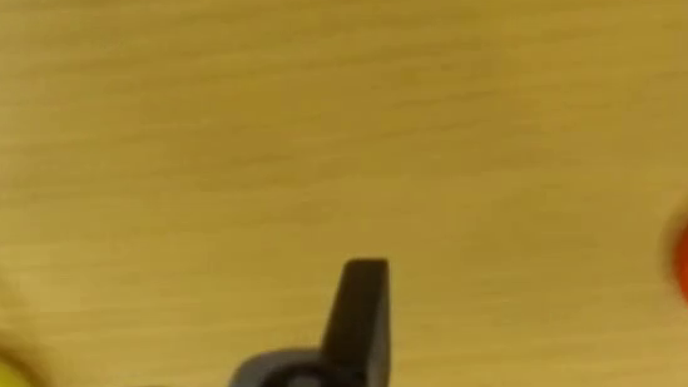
Prompt: Does the gap between the lens and the point at 681,142 exceed 50 cm? (Y/N)
Response: N

Prompt: Does the gap between the lens and the point at 281,104 exceed 50 cm? (Y/N)
Response: N

Prompt: Does the gap between the lens and the point at 420,143 exceed 40 cm? (Y/N)
Response: N

Prompt: Does the gap between the lens and the point at 414,90 exceed 53 cm? (Y/N)
Response: N

Prompt: Does the gap between the lens and the point at 454,219 exceed 60 cm? (Y/N)
Response: N

Prompt: Does the gap between the lens and the point at 209,326 exceed 10 cm? (Y/N)
Response: Y

